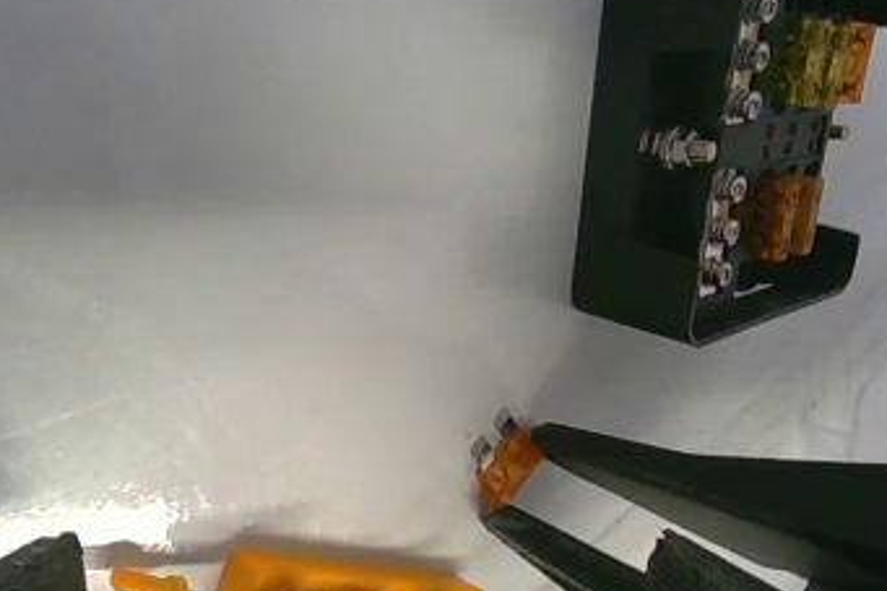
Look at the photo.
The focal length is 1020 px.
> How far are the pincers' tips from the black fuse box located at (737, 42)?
14.5 cm from the fingertips.
